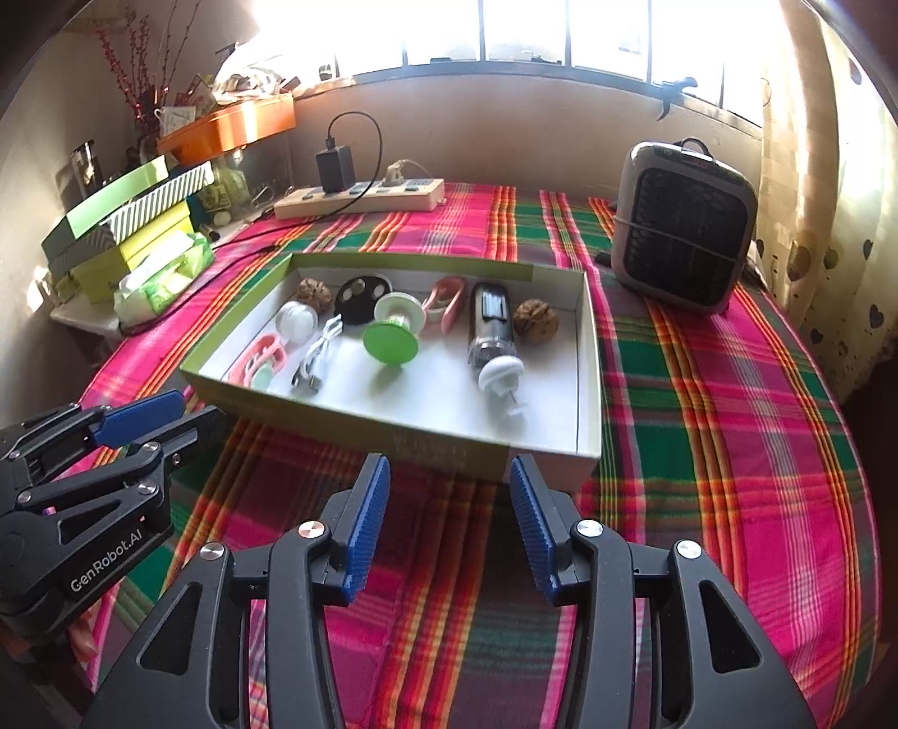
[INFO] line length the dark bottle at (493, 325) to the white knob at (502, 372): 4cm.
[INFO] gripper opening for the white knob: 2cm.
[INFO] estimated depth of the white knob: 18cm.
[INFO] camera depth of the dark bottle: 20cm.
